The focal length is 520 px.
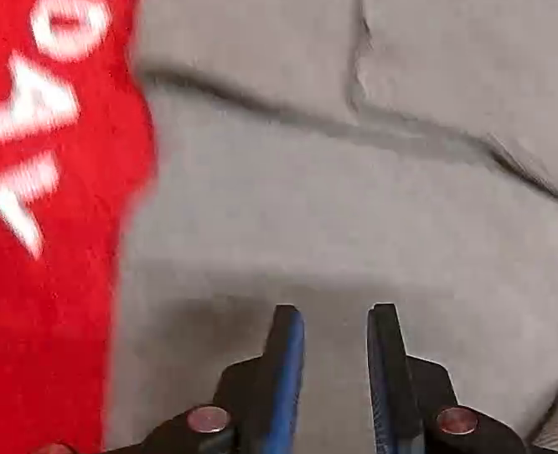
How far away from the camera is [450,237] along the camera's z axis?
0.222 metres

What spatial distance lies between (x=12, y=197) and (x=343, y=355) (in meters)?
0.152

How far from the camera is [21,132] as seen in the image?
21.0cm

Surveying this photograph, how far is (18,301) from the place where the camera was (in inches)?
7.78

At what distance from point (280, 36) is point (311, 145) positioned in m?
0.054

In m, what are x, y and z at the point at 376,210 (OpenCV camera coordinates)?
(0.041, -0.007, 0.218)

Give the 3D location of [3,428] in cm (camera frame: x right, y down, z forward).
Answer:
(-12.0, 8.8, 18.9)

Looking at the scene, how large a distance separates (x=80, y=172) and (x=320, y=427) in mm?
140

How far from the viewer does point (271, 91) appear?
21.5cm

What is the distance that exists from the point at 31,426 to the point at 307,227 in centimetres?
14.6

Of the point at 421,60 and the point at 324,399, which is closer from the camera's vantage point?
the point at 324,399

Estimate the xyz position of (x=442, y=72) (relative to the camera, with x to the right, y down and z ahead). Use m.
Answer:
(0.080, -0.076, 0.239)

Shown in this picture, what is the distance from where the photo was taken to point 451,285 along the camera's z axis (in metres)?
0.214

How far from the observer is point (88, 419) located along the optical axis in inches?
7.60

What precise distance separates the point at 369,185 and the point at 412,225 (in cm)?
2.6

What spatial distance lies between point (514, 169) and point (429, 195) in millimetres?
55

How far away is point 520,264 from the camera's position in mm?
226

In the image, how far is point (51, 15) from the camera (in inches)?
8.79

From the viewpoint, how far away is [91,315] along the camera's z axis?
0.652ft
